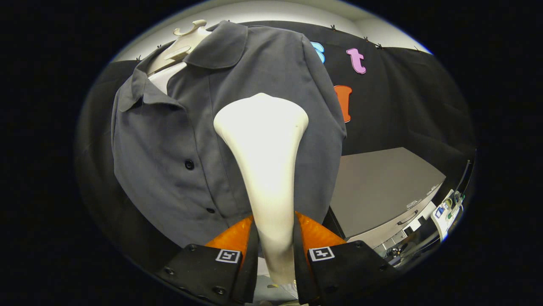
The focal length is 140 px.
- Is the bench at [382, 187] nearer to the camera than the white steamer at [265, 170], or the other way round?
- The white steamer.
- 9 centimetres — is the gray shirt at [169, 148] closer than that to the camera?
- No.
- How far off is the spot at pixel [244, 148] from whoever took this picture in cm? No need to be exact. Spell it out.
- Twelve centimetres.
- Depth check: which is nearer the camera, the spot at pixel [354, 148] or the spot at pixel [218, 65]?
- The spot at pixel [218, 65].
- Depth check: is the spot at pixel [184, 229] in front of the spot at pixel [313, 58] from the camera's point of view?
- No.
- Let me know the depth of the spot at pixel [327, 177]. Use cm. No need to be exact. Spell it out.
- Twenty-one centimetres.
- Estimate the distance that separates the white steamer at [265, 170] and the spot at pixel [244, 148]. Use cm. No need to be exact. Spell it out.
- Three centimetres.
